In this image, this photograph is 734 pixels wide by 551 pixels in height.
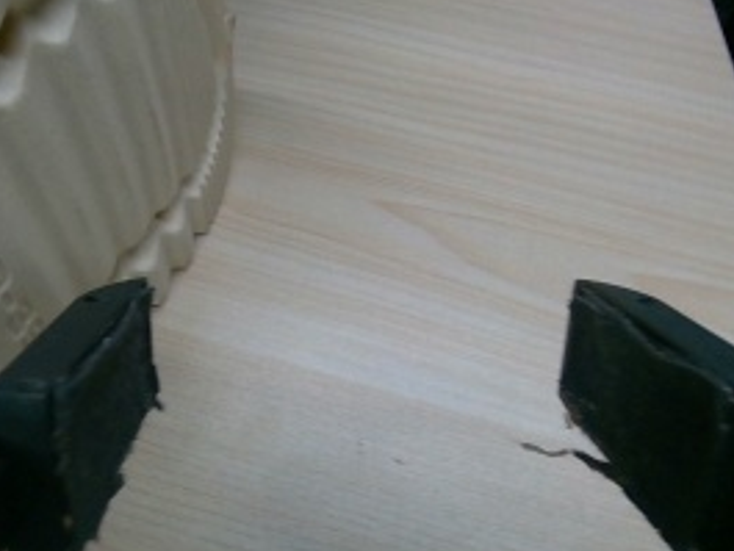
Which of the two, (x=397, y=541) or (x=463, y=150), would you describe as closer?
(x=397, y=541)

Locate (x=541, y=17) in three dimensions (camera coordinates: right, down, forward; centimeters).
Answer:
(8.6, -12.8, 30.9)

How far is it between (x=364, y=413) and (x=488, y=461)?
0.034 metres

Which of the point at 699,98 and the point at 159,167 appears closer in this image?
the point at 159,167

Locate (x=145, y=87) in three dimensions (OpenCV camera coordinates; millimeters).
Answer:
(-50, -43, 132)

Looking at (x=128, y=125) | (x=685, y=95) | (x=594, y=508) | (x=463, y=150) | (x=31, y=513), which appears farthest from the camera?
(x=685, y=95)

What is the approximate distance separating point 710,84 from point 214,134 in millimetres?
235

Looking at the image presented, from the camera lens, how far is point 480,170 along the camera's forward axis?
228 millimetres

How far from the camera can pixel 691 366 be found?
0.074 m

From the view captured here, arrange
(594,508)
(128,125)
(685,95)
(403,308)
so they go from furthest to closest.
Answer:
(685,95)
(403,308)
(594,508)
(128,125)

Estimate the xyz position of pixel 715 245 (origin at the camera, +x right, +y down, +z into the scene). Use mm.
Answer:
(121, -11, 223)

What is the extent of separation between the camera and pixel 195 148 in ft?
0.554

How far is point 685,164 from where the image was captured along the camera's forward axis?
0.251 m

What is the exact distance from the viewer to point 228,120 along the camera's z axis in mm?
197

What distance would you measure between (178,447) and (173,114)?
0.274ft

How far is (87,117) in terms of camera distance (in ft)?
0.374

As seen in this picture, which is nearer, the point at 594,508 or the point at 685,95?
the point at 594,508

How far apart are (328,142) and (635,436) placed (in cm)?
16.6

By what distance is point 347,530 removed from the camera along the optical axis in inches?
5.52

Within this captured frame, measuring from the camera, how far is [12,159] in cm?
9.7

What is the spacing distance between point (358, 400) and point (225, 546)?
5.0 centimetres

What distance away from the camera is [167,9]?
0.135 metres

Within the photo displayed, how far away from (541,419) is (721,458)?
0.100 m
